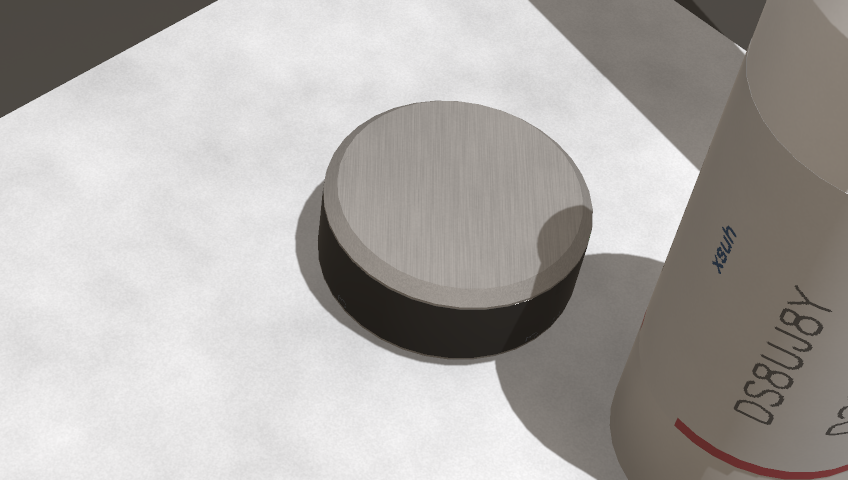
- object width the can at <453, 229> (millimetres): 82
